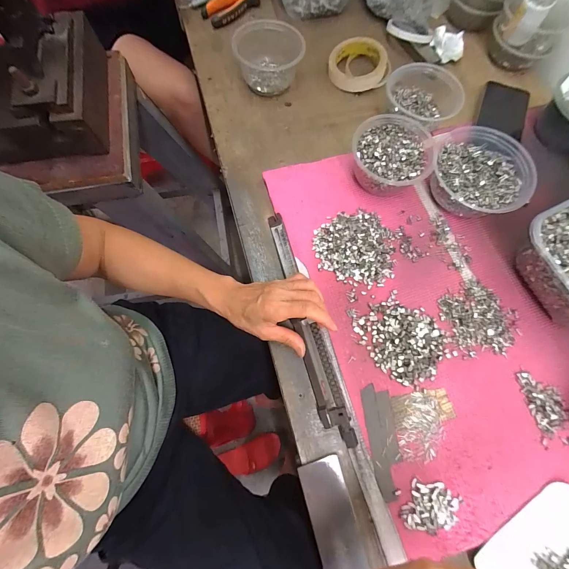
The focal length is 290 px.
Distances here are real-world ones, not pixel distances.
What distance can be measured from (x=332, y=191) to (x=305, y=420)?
12.76 inches

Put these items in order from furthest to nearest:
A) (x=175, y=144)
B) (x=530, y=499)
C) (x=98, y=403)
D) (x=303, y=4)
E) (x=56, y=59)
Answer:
(x=175, y=144) > (x=303, y=4) > (x=56, y=59) > (x=530, y=499) > (x=98, y=403)

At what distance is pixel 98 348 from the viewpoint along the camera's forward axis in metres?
0.281

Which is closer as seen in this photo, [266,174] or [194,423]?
[266,174]

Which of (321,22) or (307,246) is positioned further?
(321,22)

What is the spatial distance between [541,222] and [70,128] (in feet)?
2.204

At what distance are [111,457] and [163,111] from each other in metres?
0.793

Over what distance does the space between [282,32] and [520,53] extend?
16.54 inches

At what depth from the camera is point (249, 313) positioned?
357mm

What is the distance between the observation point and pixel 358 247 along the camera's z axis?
41.0 centimetres

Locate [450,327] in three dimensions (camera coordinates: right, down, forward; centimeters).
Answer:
(21.9, 5.5, 38.7)

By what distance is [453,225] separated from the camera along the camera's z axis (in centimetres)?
42.8

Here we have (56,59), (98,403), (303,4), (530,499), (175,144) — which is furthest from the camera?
(175,144)

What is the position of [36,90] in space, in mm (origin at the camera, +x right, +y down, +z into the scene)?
(-356, -280, 417)

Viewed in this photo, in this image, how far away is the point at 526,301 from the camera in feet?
1.313

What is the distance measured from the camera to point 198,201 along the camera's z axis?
1.163 m

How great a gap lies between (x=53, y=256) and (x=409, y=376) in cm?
41.9

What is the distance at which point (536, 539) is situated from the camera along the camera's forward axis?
330 mm

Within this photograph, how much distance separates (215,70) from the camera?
51.6 centimetres

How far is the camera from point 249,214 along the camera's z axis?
1.466 feet

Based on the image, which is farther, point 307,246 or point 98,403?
point 307,246

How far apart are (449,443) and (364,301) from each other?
193 mm

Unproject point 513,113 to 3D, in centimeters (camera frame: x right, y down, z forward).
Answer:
(50.0, -37.3, 62.7)
